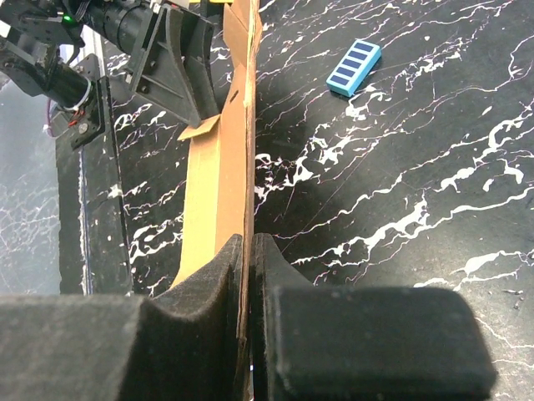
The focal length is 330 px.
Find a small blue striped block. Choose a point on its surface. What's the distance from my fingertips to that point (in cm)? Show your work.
Where the fingertips would meet: pixel (249, 240), depth ~ 14.9 cm
Small blue striped block: pixel (362, 56), depth ~ 33.9 cm
Ahead = object depth - fingertip depth = 33.9 - 14.9 = 19.0 cm
Right of the fingertips ~ 10.7 cm
Down from the fingertips ~ -16.9 cm
Straight-line distance = sqrt(ahead**2 + right**2 + down**2) = sqrt(19.0**2 + 10.7**2 + (-16.9)**2) = 27.6 cm
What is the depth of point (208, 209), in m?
0.344
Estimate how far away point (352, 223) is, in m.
0.303
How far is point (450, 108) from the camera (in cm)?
29.7
